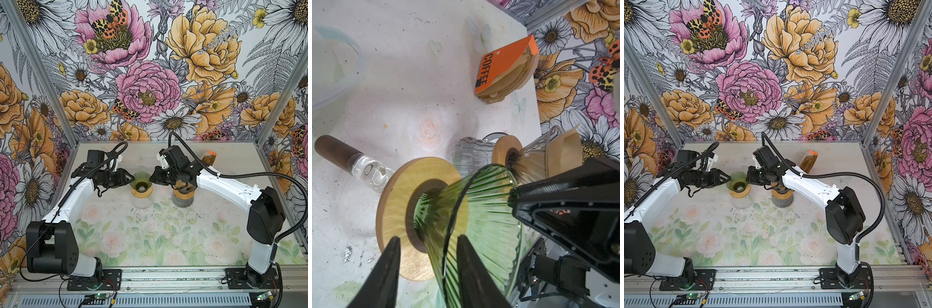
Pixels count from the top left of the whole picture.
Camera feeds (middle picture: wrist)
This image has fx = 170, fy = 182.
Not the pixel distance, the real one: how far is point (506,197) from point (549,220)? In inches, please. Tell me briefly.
Best guess: 1.4 in.
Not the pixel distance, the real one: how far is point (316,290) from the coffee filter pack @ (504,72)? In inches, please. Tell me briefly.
Best guess: 18.1 in.
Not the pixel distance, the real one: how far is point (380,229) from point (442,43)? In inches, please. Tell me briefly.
Best guess: 14.2 in.
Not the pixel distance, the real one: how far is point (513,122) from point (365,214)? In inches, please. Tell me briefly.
Best guess: 19.4 in.
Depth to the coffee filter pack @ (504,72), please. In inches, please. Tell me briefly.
15.7 in.
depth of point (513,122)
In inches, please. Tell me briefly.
Maybe 23.0 in.
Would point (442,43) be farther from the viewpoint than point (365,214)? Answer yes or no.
Yes
